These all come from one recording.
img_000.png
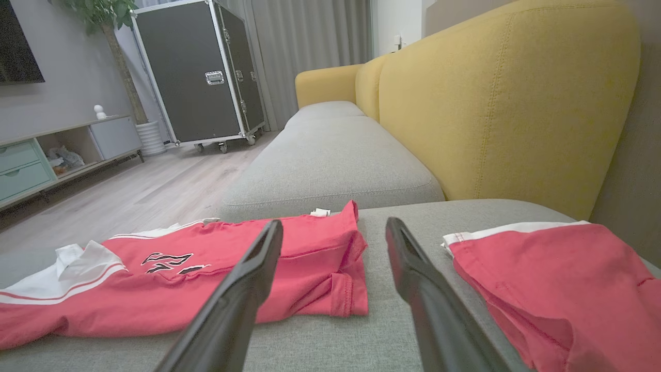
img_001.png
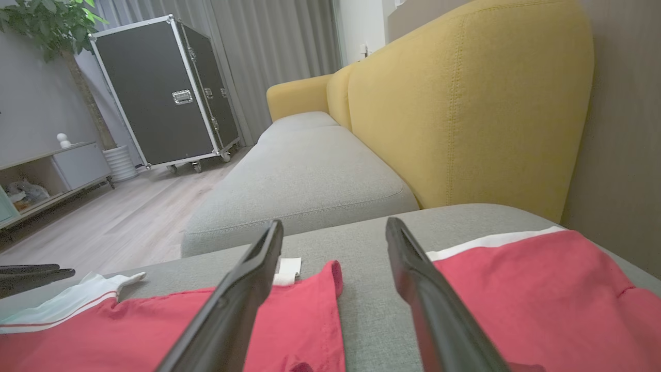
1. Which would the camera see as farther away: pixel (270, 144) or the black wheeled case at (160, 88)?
black wheeled case at (160, 88)
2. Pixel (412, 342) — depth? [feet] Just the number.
0.6
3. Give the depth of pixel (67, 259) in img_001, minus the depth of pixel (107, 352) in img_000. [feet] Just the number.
3.5
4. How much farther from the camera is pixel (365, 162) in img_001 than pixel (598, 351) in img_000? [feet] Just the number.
2.0
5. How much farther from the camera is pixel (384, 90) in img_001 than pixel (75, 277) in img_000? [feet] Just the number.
1.6
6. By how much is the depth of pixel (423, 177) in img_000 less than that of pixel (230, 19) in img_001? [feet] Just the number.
7.6
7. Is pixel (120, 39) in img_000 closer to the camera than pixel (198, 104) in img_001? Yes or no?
No.
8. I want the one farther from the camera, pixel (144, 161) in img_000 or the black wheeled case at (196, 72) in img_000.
pixel (144, 161) in img_000
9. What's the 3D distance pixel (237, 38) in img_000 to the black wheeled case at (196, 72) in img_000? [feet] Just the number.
2.1
